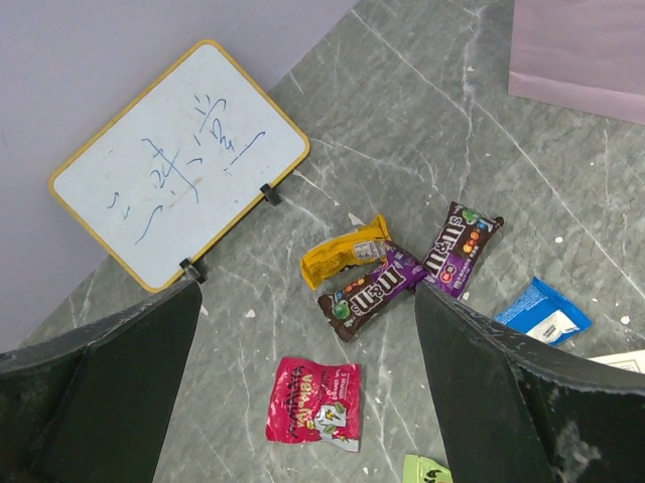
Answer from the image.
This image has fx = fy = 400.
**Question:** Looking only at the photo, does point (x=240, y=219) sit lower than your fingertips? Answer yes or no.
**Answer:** No.

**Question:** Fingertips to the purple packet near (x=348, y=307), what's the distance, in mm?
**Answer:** Close to 295 millimetres.

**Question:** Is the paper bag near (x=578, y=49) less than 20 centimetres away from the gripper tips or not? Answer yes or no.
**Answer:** no

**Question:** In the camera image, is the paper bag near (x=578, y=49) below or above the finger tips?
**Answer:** In the camera image, the paper bag near (x=578, y=49) is above the finger tips.

